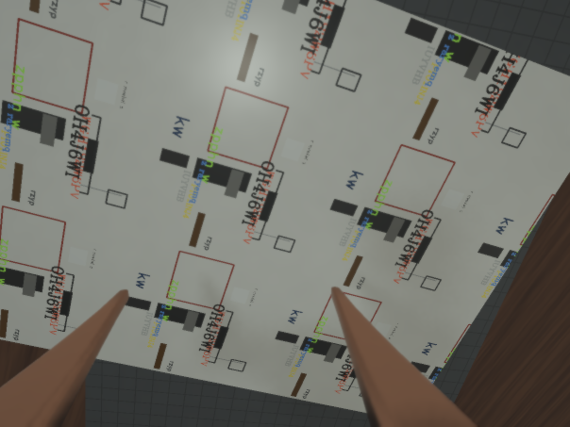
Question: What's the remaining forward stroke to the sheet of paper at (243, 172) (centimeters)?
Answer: 5.9 centimeters or so.

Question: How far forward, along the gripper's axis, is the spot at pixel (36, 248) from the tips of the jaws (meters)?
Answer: Roughly 0.059 meters.

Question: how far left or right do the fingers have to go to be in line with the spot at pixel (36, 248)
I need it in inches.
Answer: Best guess: 3.8 inches to the left.

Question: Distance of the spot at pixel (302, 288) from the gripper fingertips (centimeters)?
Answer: The fingertips are 8.2 centimeters from the spot at pixel (302, 288).

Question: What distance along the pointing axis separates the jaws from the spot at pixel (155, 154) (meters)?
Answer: 0.058 meters more.

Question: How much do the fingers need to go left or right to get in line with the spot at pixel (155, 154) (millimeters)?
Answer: 36 millimeters to the left.

